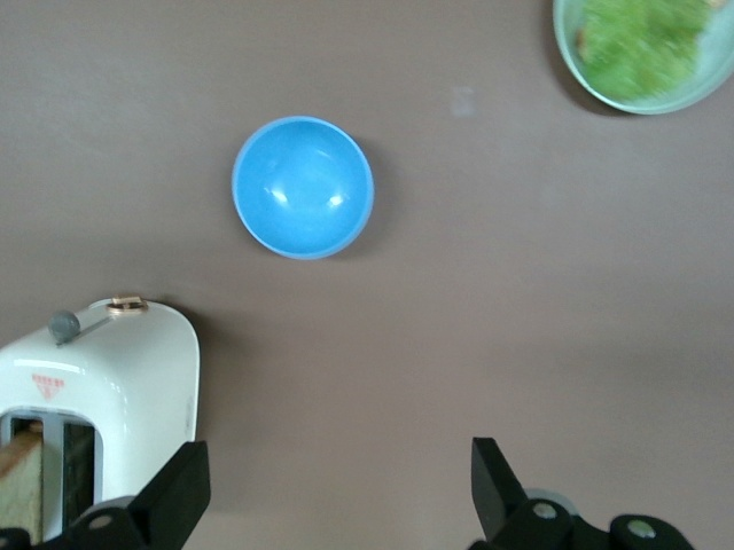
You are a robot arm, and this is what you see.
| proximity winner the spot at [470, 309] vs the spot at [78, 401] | The spot at [78, 401]. |
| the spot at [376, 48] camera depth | 0.460 m. |
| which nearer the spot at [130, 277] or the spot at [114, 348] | The spot at [114, 348]. |
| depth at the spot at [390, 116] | 0.473 m. |
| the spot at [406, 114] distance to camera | 0.473 m. |
